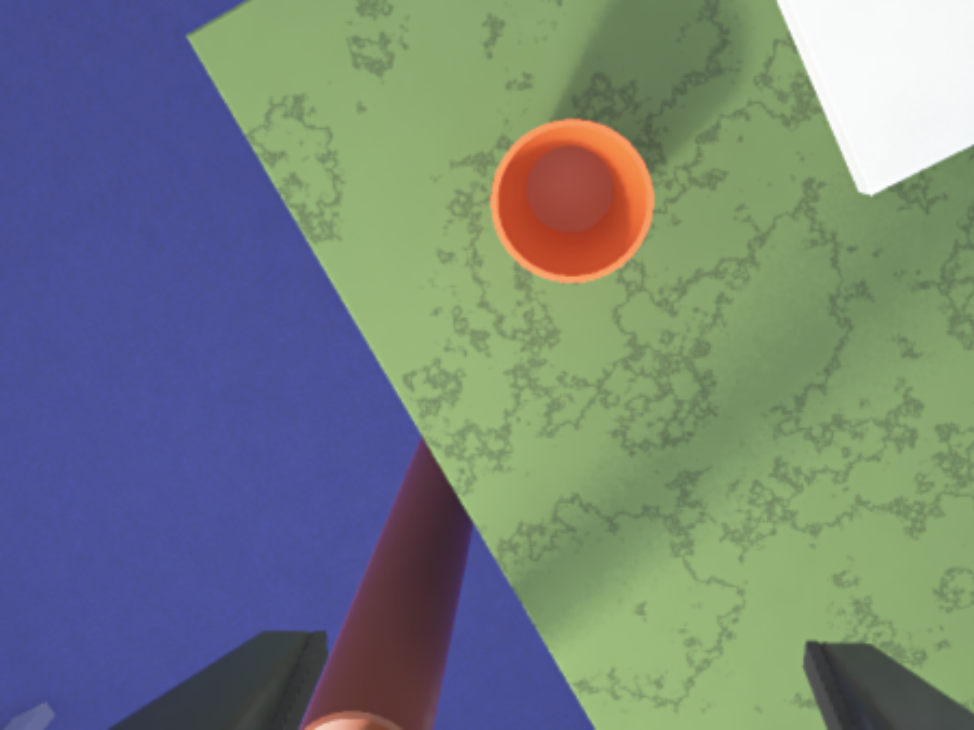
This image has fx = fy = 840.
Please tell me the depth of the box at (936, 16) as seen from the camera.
45 centimetres

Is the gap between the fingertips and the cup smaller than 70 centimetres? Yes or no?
Yes

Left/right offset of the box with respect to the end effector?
19 centimetres to the right

